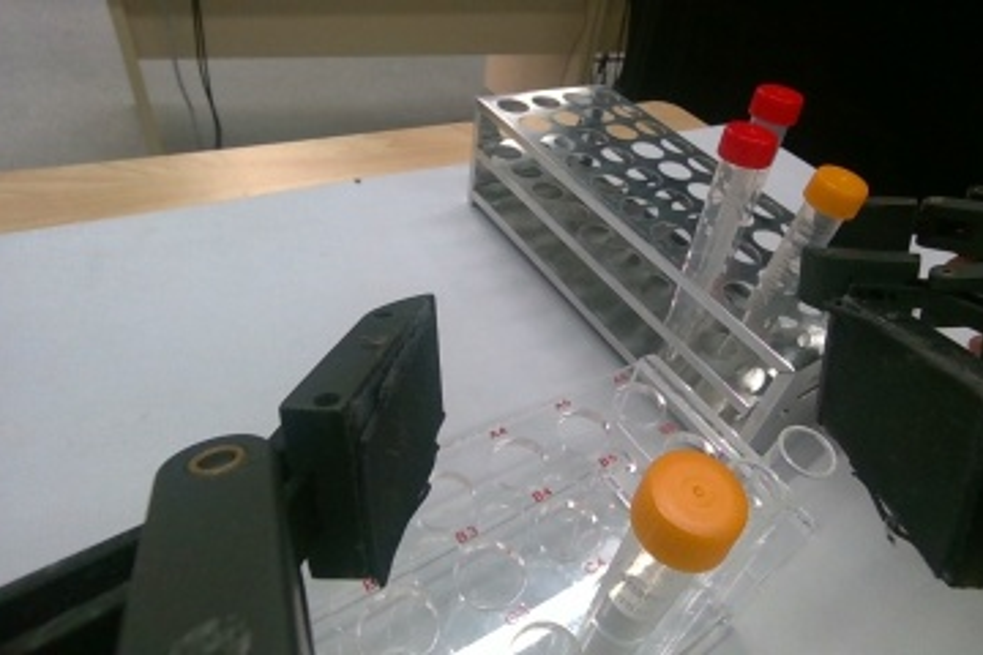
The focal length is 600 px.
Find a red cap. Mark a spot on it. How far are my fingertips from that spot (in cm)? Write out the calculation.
Where the fingertips would meet: at (623, 338), depth ~ 11.2 cm
Red cap: at (749, 143), depth ~ 21.9 cm
Ahead = object depth - fingertip depth = 21.9 - 11.2 = 10.7 cm
Right of the fingertips ~ 5.6 cm
Down from the fingertips ~ -7.0 cm
Distance = sqrt(ahead**2 + right**2 + down**2) = sqrt(10.7**2 + 5.6**2 + (-7.0)**2) = 14.0 cm
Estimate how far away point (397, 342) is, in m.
0.088
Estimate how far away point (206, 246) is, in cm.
31.9
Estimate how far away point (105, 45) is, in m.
2.031
